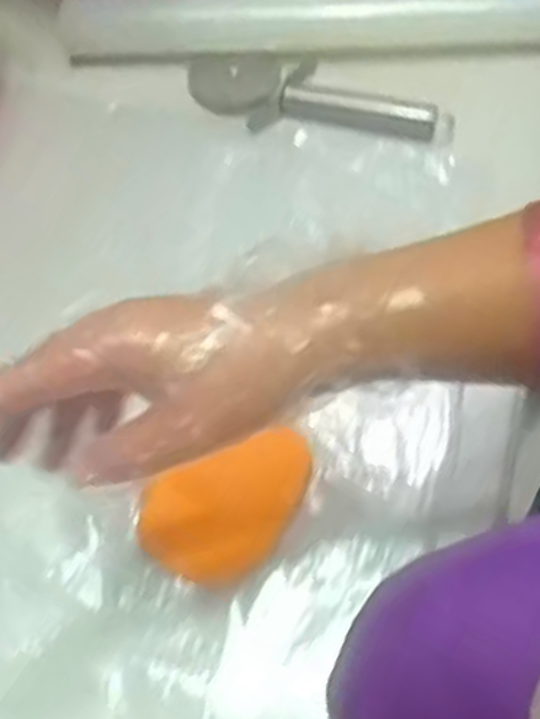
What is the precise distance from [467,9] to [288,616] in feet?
1.354

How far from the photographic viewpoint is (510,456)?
0.552 m

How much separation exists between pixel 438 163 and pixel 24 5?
0.310 m

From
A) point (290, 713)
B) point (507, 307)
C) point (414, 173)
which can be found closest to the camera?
point (507, 307)

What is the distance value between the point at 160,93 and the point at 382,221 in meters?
0.183

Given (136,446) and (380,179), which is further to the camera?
(380,179)

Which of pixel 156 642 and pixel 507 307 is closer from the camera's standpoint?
pixel 507 307

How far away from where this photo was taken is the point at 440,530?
1.882ft

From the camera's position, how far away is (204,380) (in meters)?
0.365

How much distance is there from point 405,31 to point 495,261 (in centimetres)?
35.2

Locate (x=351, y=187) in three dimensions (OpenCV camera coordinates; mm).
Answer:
(54, -112, 646)

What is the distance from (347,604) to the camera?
0.558m

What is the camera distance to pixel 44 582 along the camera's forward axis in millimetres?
574

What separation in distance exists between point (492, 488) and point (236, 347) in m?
0.253

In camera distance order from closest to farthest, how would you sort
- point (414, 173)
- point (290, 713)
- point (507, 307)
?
1. point (507, 307)
2. point (290, 713)
3. point (414, 173)

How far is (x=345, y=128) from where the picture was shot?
2.175 ft

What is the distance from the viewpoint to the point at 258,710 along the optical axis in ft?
1.754

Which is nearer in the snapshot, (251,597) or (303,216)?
(251,597)

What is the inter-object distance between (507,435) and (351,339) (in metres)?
0.214

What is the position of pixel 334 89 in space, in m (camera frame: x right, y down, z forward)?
(0.044, -0.180, 0.671)

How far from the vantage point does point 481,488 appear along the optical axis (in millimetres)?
562

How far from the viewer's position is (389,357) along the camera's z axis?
1.223 ft

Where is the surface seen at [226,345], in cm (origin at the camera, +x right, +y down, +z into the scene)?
(-1.6, -0.5, 36.3)
